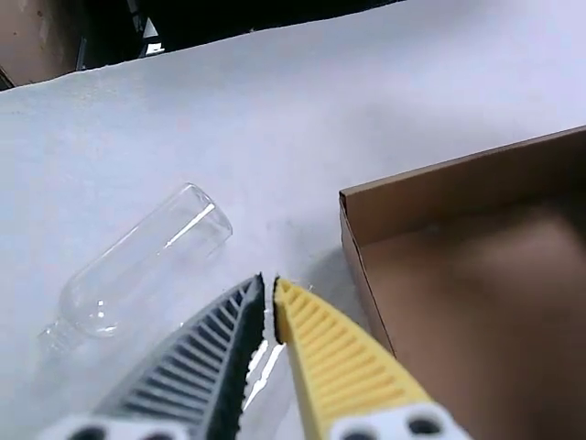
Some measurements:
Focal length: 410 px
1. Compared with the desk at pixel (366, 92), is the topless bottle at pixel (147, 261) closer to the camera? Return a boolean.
True
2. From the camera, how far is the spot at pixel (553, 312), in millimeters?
About 216 millimeters
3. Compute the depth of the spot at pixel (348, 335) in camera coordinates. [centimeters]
About 10.6 centimeters
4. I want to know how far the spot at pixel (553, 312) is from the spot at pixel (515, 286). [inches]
About 0.8 inches
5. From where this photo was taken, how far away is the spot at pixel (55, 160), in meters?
About 0.322 meters
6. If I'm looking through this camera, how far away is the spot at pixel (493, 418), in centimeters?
About 19.0 centimeters
